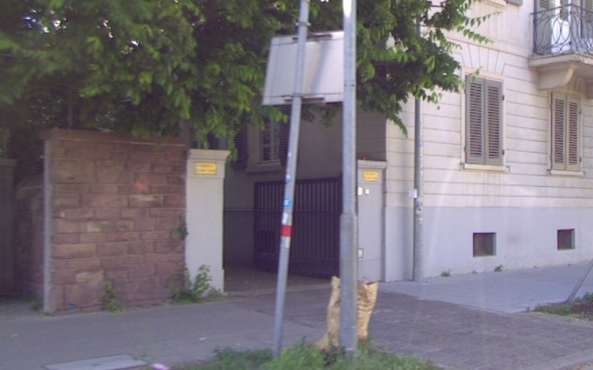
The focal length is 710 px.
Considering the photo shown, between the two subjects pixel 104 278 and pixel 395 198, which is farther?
pixel 395 198

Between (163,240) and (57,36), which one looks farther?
(163,240)

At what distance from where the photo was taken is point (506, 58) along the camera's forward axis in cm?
1435

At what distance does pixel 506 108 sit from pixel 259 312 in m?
7.74

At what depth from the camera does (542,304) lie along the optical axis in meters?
9.63

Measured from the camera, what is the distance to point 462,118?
1338cm

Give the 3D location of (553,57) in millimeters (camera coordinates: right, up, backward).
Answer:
(5395, 2573, -14403)

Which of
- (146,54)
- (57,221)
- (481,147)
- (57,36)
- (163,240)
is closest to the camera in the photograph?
(57,36)

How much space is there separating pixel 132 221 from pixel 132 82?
1.97m

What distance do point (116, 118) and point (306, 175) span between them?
5.44m

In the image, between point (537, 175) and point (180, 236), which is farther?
point (537, 175)

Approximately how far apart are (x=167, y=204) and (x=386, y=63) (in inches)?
156

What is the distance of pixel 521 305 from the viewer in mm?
9667

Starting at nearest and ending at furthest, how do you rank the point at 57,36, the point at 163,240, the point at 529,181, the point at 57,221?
1. the point at 57,36
2. the point at 57,221
3. the point at 163,240
4. the point at 529,181

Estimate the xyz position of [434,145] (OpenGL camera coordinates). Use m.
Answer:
(2.58, 0.70, -12.94)

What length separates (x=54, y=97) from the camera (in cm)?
980

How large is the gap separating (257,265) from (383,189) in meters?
3.40

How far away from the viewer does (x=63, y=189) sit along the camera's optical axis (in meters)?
8.82

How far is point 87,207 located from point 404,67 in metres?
4.64

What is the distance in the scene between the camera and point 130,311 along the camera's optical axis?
29.6ft

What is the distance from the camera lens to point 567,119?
51.3 feet

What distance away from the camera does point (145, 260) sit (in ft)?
31.1

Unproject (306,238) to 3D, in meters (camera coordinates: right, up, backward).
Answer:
(0.21, -1.00, -13.82)
